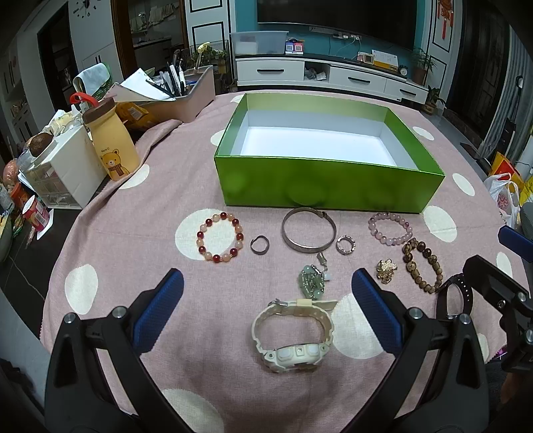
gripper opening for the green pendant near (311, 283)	2.2 cm
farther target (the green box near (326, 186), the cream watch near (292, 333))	The green box
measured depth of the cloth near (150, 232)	22.4 cm
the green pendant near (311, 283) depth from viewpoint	17.5 cm
